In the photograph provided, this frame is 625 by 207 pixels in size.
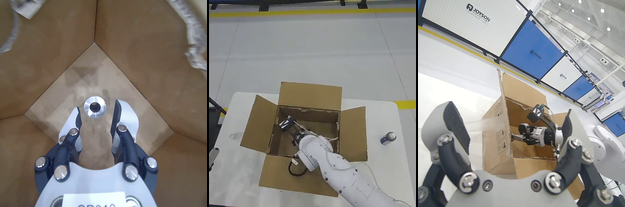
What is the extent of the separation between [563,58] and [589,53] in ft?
11.895

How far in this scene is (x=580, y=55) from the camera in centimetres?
569.2

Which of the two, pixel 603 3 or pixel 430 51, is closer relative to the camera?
pixel 430 51

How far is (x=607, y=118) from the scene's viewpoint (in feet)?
18.272

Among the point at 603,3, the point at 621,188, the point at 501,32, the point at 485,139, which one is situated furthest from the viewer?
the point at 603,3

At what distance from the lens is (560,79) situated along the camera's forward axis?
3.706m

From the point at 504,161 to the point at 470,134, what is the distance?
0.653 feet

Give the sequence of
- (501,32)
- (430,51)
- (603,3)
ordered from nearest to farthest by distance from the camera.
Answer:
(430,51)
(501,32)
(603,3)

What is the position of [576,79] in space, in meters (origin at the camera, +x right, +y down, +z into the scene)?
(1.796, -0.776, 3.943)

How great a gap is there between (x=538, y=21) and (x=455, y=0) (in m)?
1.466

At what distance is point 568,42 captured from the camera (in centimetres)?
551.9

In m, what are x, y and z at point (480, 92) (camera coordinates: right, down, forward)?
(-0.580, -0.165, 1.610)

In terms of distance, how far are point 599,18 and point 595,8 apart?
18.84 inches

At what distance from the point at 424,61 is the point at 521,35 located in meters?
1.804

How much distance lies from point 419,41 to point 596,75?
21.438 feet

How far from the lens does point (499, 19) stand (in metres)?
1.979

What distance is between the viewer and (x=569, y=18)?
5473 millimetres

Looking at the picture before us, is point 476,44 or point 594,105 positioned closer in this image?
point 476,44

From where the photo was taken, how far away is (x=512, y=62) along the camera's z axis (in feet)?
9.071

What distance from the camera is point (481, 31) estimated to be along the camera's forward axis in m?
2.037

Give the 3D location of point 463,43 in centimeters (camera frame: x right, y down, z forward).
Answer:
(-113.6, -118.2, 215.5)

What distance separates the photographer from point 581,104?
208.62 inches
